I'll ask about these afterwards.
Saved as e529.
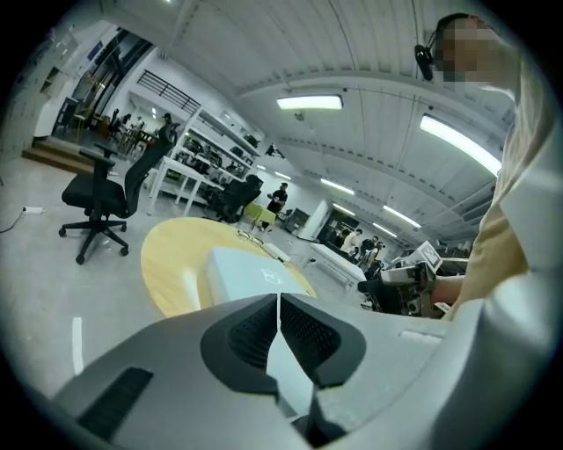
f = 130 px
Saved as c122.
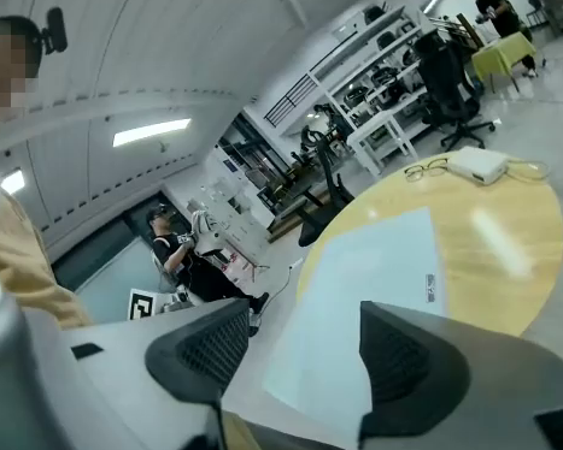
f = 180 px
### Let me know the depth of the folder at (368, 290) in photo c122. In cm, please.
About 23.3 centimeters.

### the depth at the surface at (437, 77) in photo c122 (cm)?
About 94.1 centimeters.

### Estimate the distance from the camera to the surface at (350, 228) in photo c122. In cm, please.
About 51.1 centimeters.

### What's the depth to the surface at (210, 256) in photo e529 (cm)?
About 27.4 centimeters.

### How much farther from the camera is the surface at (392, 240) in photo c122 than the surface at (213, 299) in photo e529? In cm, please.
5.1 centimeters.

